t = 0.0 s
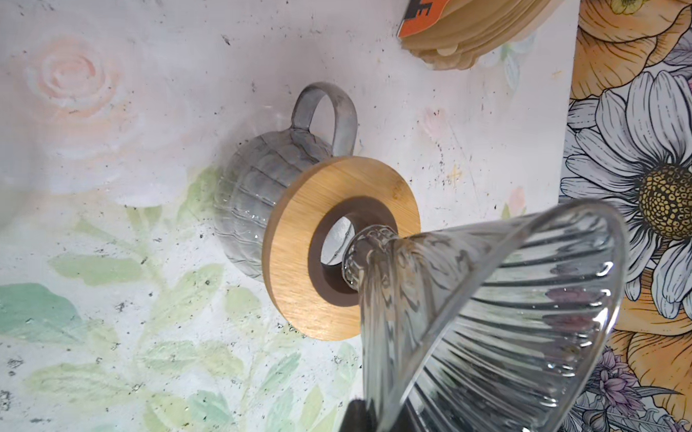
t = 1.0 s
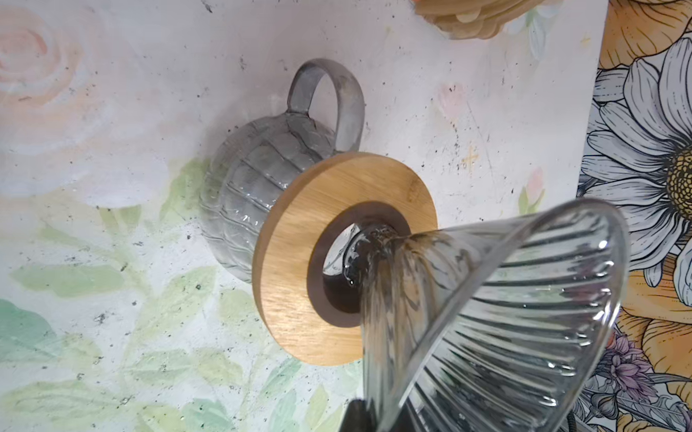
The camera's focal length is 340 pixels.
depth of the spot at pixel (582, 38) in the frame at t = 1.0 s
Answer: 40.0cm or so.
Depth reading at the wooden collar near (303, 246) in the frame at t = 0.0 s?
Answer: Somewhere near 17.8cm.
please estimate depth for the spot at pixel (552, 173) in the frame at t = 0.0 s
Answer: I'd estimate 50.1cm.
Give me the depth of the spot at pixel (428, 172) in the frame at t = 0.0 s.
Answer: It's 36.4cm away.
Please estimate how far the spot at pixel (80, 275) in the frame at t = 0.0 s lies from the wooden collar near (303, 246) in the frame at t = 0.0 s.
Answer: Estimated: 14.9cm.
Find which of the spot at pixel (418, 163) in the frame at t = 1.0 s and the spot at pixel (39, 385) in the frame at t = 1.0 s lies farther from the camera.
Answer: I think the spot at pixel (418, 163) in the frame at t = 1.0 s.
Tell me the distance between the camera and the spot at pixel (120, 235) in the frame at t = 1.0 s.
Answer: 21.1cm or so.
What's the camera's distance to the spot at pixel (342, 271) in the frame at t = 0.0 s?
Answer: Looks like 20.4cm.
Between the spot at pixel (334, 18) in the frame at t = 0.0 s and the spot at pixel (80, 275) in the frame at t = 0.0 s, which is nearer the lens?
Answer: Looks like the spot at pixel (80, 275) in the frame at t = 0.0 s.
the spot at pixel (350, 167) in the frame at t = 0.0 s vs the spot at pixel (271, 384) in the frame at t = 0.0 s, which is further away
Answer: the spot at pixel (271, 384) in the frame at t = 0.0 s
